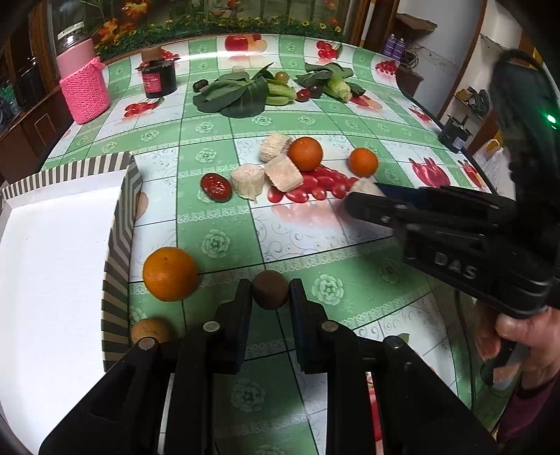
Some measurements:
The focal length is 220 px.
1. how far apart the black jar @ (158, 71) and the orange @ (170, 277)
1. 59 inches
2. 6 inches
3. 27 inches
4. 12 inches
4. 12 inches
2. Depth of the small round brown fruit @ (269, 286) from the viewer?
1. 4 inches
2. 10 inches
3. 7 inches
1. 4 inches
